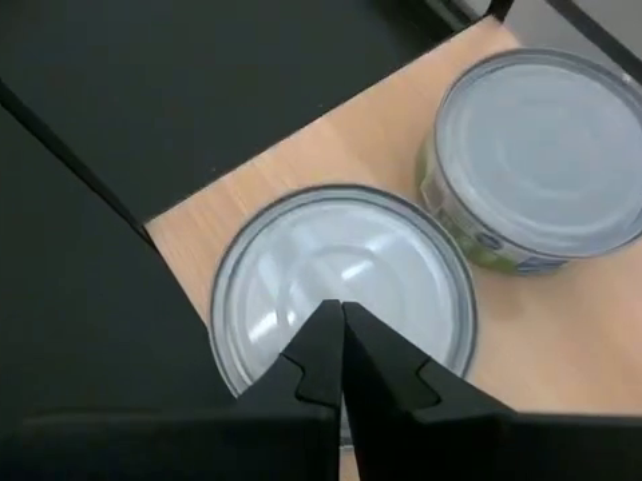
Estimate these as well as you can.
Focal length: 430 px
Camera distance of pixel x=157, y=315? No need to be exact.
About 8 inches.
Of the two, the wooden shelf at x=622, y=334 and the silver-topped tin at x=340, y=287, which one is farther back?
The wooden shelf.
Checking: how far is the wooden shelf at x=622, y=334 from the silver-topped tin at x=340, y=287? No need to be exact.
About 5 inches.
Which is at a greater distance from the camera, pixel x=119, y=279 or pixel x=478, y=217?
Pixel x=119, y=279.
